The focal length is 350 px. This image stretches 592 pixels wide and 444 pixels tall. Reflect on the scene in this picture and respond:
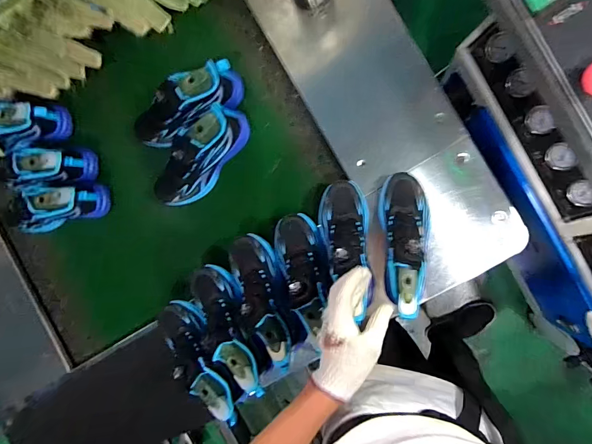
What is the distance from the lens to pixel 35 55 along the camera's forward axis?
72.0 cm

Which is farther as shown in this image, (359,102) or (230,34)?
(230,34)

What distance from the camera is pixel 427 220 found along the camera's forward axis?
61.7cm

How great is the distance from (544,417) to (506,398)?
13.3cm

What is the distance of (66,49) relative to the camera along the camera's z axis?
28.80 inches

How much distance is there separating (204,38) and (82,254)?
567 mm

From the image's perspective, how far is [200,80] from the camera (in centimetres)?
68.2

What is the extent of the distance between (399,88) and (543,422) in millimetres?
1363

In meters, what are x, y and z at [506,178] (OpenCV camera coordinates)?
(0.478, -0.100, 0.748)

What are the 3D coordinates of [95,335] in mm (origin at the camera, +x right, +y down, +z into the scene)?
(-472, 270, 883)

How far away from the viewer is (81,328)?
88.9 cm

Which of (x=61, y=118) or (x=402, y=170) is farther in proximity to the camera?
(x=61, y=118)

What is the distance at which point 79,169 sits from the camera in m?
0.805

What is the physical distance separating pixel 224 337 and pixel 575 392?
4.198 feet

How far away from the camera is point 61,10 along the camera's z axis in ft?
2.160

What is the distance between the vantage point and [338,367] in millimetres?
450

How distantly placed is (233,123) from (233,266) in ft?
0.930

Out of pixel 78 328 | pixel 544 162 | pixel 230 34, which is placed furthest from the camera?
pixel 78 328

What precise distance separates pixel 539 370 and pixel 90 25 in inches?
65.29

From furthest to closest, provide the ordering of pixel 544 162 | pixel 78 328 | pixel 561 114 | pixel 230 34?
pixel 78 328
pixel 230 34
pixel 544 162
pixel 561 114

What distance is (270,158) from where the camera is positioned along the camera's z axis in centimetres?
76.4

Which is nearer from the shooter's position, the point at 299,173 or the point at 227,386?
the point at 227,386

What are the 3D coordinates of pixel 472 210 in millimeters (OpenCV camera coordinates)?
(346, -23, 651)
